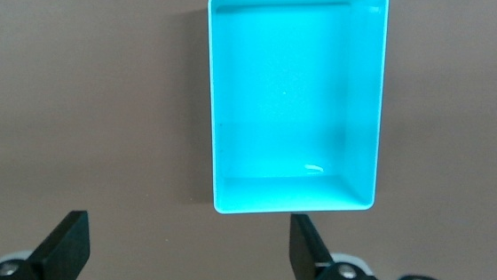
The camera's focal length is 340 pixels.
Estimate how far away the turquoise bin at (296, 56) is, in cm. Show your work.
Real size ≈ 25.9 cm
Opposite edges: (211, 103), (381, 98)
Size in pixels = √((381 − 211)² + (103 − 98)²) = 170 px
Depth = focal length × real size ÷ size in pixels = 340 × 25.9 ÷ 170 = 51.8 cm
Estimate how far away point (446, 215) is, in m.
0.62
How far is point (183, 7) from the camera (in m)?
0.55
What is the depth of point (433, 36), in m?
0.56
